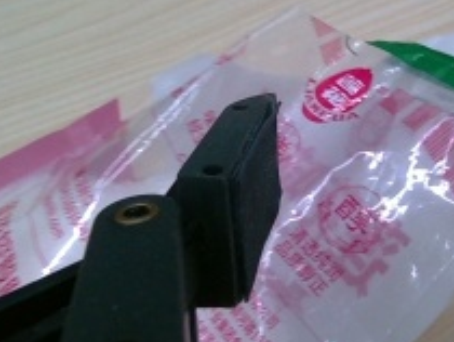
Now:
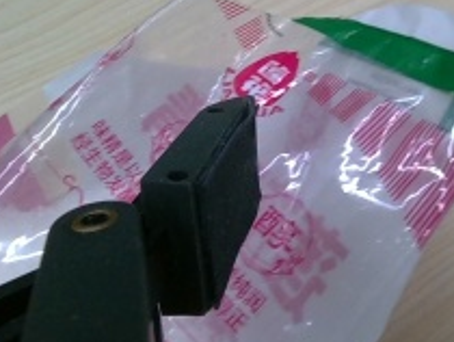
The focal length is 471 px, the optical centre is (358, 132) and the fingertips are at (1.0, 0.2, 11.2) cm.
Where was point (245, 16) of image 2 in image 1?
[329, 36]
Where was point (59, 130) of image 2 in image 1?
[179, 115]
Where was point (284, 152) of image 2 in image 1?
[364, 151]
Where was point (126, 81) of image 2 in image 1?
[235, 80]
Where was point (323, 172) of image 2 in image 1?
[396, 170]
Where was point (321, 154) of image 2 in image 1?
[394, 156]
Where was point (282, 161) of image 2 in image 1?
[361, 158]
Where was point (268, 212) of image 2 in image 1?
[347, 200]
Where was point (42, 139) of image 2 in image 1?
[165, 120]
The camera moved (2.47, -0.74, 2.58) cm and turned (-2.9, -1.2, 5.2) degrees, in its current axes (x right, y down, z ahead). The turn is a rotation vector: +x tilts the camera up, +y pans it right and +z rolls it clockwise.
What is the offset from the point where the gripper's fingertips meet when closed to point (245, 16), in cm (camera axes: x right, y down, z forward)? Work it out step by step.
In image 1: (329, 36)
Lens distortion: small
Without the rotation = (329, 36) rotated by (2.9, 1.2, -5.2) degrees = (329, 14)
Parallax in x = 329 - 245 = 84 px
Pixels from centre = 329 - 358 = -29 px
Depth = (focal length * move right - pixels from centre * move ahead) / parallax = (471 * 2.47 - (-29) * 2.58) / 84 = (1163.37 - (-74.82)) / 84 = 1238.19 / 84 = 14.7 cm
Right of the camera = (x - centre x) * depth / focal length = (245 - 358) * 14.7 / 471 = -3.5 cm
Down from the camera = (y - centre y) * depth / focal length = (16 - 132) * 14.7 / 471 = -3.6 cm
Offset = (right, down, depth) - fingertips = (-3.5, -3.6, 14.7) - (1.0, 0.2, 11.2) = (-4.5, -3.8, 3.5) cm
Between the fingers? no
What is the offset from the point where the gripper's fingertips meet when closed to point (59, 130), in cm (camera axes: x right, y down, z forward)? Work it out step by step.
In image 1: (179, 115)
Lens distortion: small
Without the rotation = (179, 115) rotated by (2.9, 1.2, -5.2) degrees = (188, 107)
Parallax in x = 188 - 59 = 129 px
Pixels from centre = 188 - 358 = -170 px
Depth = (focal length * move right - pixels from centre * move ahead) / parallax = (471 * 2.47 - (-170) * 2.58) / 129 = (1163.37 - (-438.6)) / 129 = 1601.97 / 129 = 12.4 cm
Right of the camera = (x - centre x) * depth / focal length = (59 - 358) * 12.4 / 471 = -7.9 cm
Down from the camera = (y - centre y) * depth / focal length = (130 - 132) * 12.4 / 471 = -0.1 cm
Offset = (right, down, depth) - fingertips = (-7.9, -0.1, 12.4) - (1.0, 0.2, 11.2) = (-8.9, -0.3, 1.2) cm
Between the fingers? no
